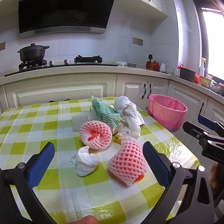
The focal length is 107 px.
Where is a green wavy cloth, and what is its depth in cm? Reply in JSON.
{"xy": [104, 112], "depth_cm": 32.5}
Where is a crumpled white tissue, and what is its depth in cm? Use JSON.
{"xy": [85, 161], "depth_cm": 20.8}
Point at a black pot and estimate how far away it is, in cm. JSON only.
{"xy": [32, 53], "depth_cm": 58.9}
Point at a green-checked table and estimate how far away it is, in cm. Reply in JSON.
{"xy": [18, 137], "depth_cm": 30.3}
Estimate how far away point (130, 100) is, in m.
0.80
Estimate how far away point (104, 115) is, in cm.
32.2
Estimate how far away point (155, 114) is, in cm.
47.0
